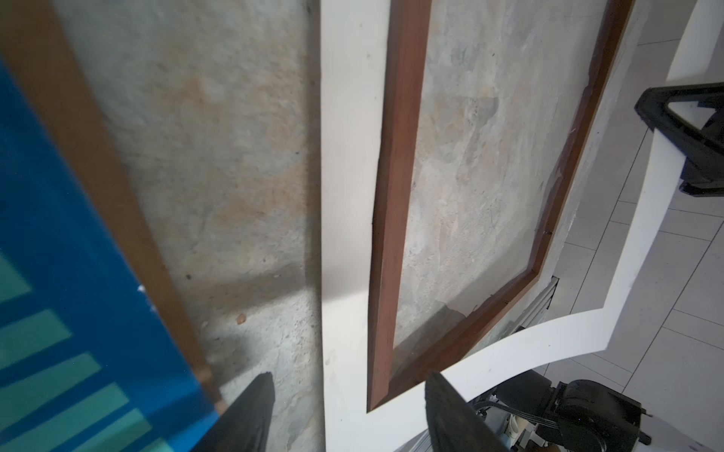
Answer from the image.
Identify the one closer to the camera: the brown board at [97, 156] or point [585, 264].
brown board at [97, 156]
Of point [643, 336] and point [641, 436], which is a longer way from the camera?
point [643, 336]
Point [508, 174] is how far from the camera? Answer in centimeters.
21.6
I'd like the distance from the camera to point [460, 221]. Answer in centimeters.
18.3
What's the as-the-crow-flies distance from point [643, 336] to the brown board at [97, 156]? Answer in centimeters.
79.5
